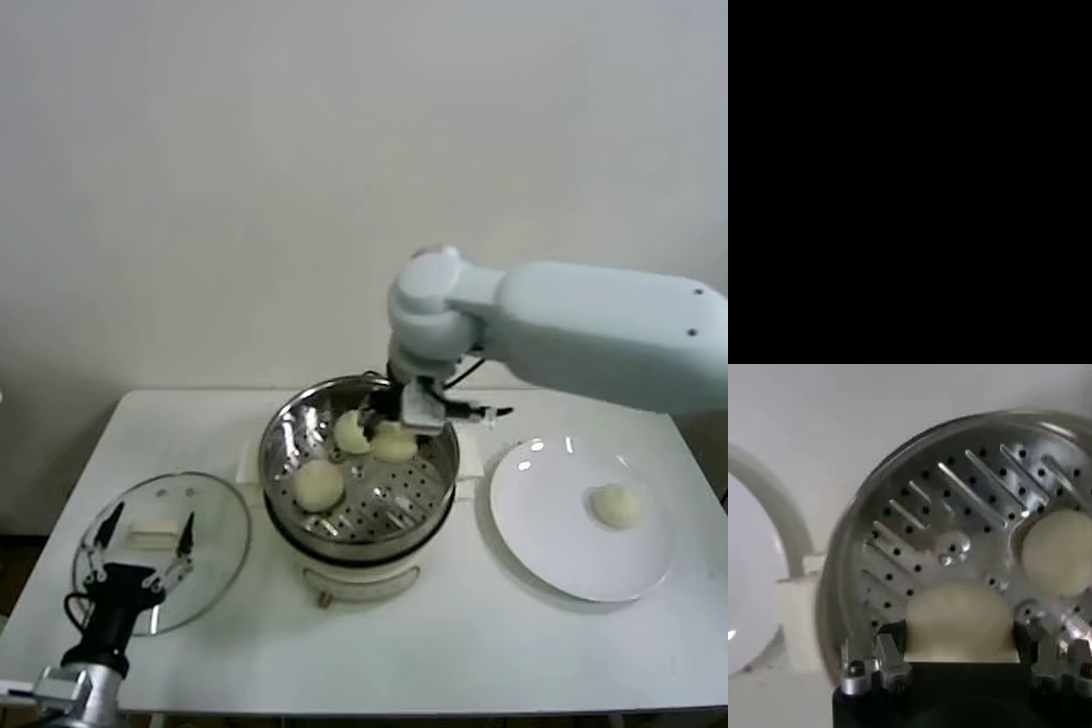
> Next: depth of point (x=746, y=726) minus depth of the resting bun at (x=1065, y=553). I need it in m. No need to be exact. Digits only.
0.26
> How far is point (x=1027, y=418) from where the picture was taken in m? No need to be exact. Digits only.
0.23
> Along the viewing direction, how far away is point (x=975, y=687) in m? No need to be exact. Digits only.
0.14
